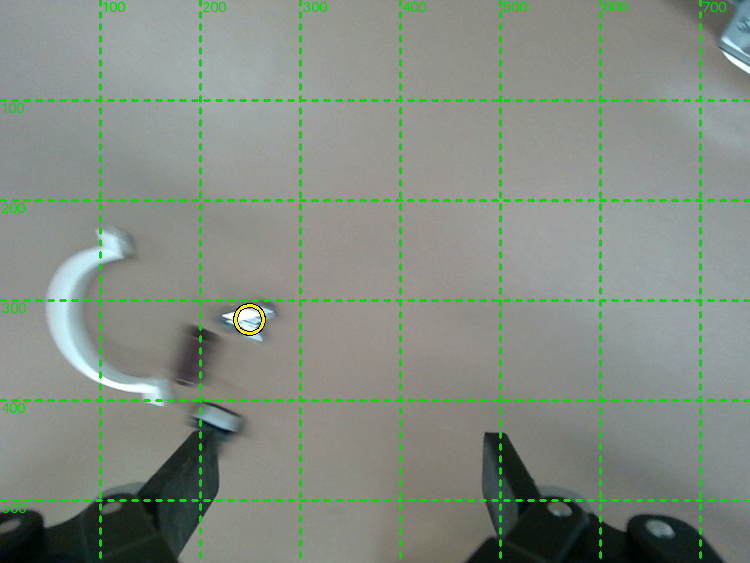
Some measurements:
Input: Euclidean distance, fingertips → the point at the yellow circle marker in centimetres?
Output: 35.4 cm
